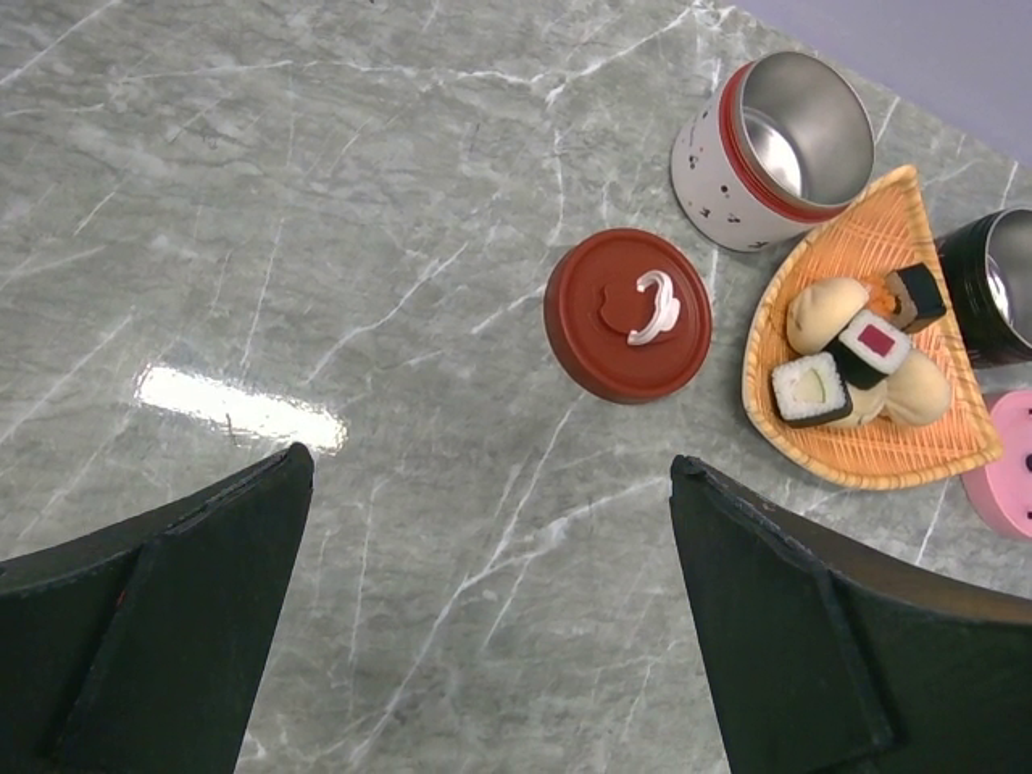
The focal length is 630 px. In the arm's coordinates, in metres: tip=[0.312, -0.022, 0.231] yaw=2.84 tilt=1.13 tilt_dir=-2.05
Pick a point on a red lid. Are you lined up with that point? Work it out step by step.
Red lid: pixel (597, 305)
Spot straight below the gripper: (369, 501)
Gap right in the image ≈ 0.132 m
Gap up in the image ≈ 0.125 m
Image right, in the arm's axes = (cos(yaw), sin(yaw)) = (cos(2.84), sin(2.84)) = (-0.955, 0.297)
Image up, in the arm's axes = (-sin(yaw), cos(yaw)) = (-0.297, -0.955)
Move = gap right × image right + gap up × image up = 0.132 × (-0.955, 0.297) + 0.125 × (-0.297, -0.955) = (-0.163, -0.080) m
Goal = tip + move = (0.312, -0.022) + (-0.163, -0.080) = (0.149, -0.102) m
Distance to move = √((-0.163)² + (-0.080)²) = 0.182 m
Lined up (within 0.02 m)? 0.182 ≥ 0.02, so no
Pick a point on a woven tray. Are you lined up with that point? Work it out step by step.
Woven tray: pixel (882, 234)
Spot straight below the gripper: (369, 501)
Gap right in the image ≈ 0.356 m
Gap up in the image ≈ 0.202 m
Image right, in the arm's axes = (cos(yaw), sin(yaw)) = (cos(2.84), sin(2.84)) = (-0.955, 0.297)
Image up, in the arm's axes = (-sin(yaw), cos(yaw)) = (-0.297, -0.955)
Move = gap right × image right + gap up × image up = 0.356 × (-0.955, 0.297) + 0.202 × (-0.297, -0.955) = (-0.400, -0.087) m
Goal = tip + move = (0.312, -0.022) + (-0.400, -0.087) = (-0.088, -0.109) m
Distance to move = √((-0.400)² + (-0.087)²) = 0.409 m
Lined up (within 0.02 m)? 0.409 ≥ 0.02, so no
